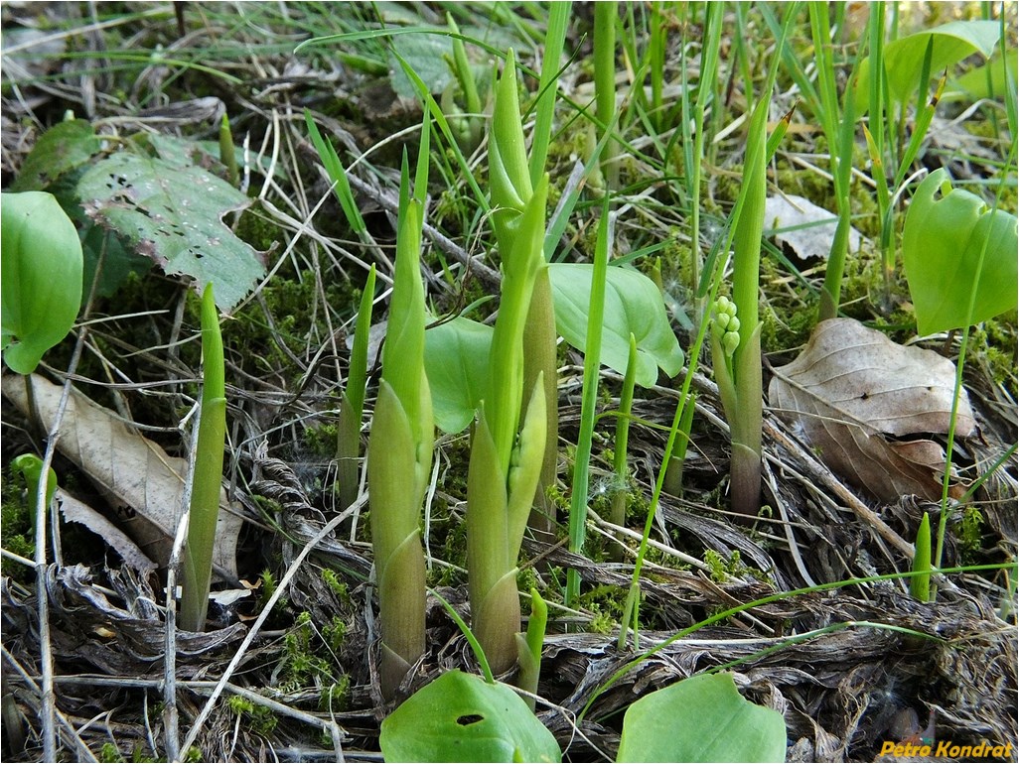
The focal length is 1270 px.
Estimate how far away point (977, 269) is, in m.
0.290
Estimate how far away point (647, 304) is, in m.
0.290
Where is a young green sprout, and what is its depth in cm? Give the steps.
Pixel: (503, 398)
Opposite edges: (498, 669), (512, 58)
Size in the image = sqrt((512 - 498)**2 + (669 - 58)**2) = 611 px
Real size ~ 12.0 cm
Depth = focal length * real size / size in the image = 1270 * 12.0 / 611 = 24.9 cm
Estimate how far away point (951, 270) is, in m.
0.304
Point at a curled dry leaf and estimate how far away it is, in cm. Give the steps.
Pixel: (872, 409)
Opposite edges: (799, 355), (957, 486)
Size in the image = sqrt((957 - 799)**2 + (486 - 355)**2) = 205 px
Real size ~ 5.3 cm
Depth = focal length * real size / size in the image = 1270 * 5.3 / 205 = 32.8 cm
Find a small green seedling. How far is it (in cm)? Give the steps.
Pixel: (400, 455)
Opposite edges: (388, 696), (404, 154)
Size in the image = sqrt((404 - 388)**2 + (696 - 154)**2) = 542 px
Real size ~ 10.5 cm
Depth = focal length * real size / size in the image = 1270 * 10.5 / 542 = 24.6 cm
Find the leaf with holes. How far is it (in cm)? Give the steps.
Pixel: (173, 220)
Opposite edges: (95, 165), (259, 277)
Size in the image = sqrt((259 - 95)**2 + (277 - 165)**2) = 199 px
Real size ~ 5.3 cm
Depth = focal length * real size / size in the image = 1270 * 5.3 / 199 = 33.8 cm
